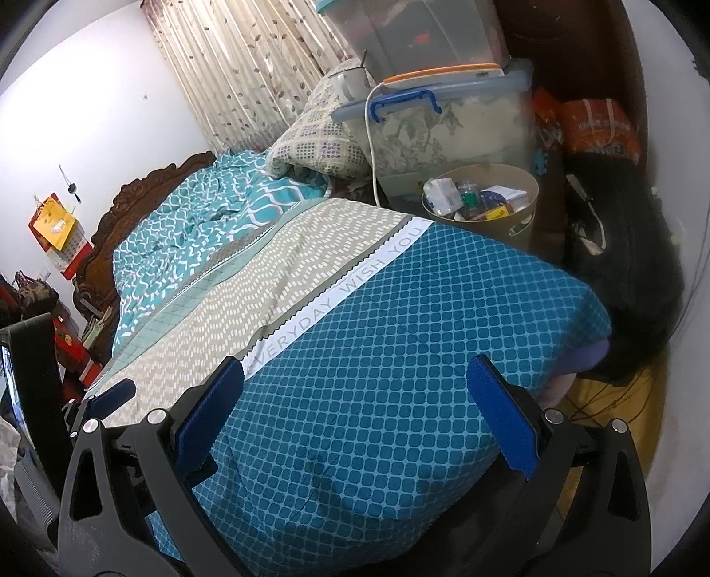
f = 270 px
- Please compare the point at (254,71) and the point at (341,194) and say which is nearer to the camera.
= point at (341,194)
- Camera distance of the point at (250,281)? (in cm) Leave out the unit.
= 50.0
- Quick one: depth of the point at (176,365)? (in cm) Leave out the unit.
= 39.8
